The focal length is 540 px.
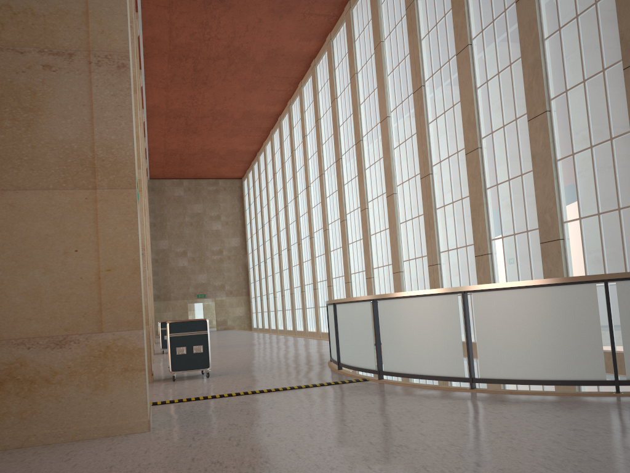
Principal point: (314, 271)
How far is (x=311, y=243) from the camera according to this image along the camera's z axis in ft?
122

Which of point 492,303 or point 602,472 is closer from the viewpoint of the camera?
point 602,472

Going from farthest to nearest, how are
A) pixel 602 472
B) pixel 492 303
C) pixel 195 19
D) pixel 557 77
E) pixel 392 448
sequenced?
pixel 195 19 → pixel 557 77 → pixel 492 303 → pixel 392 448 → pixel 602 472

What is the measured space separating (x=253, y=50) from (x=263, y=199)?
21.0 meters

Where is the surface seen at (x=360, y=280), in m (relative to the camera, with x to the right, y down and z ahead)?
(2.42, 0.44, 29.12)

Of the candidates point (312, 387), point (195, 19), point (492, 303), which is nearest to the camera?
point (492, 303)

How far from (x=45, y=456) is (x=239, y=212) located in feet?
188

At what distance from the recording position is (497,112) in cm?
1703

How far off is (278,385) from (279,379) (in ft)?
3.82

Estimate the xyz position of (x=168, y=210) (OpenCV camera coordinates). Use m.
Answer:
(-16.42, -6.85, 60.92)

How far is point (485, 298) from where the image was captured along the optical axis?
29.8 ft

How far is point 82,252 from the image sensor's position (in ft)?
25.5

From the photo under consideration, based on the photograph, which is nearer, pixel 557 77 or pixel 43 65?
pixel 43 65

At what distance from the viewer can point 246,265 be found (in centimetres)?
6284

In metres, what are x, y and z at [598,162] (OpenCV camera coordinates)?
(6.93, -2.68, 13.30)

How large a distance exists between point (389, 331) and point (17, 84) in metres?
7.57

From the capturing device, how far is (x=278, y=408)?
29.2 ft

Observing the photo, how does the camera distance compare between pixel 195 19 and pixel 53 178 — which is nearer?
pixel 53 178

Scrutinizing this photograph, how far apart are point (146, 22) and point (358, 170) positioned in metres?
13.7

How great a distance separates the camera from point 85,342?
7654mm

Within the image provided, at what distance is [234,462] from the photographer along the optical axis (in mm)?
5809

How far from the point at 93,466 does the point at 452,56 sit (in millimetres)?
18008

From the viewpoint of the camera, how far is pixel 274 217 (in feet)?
159
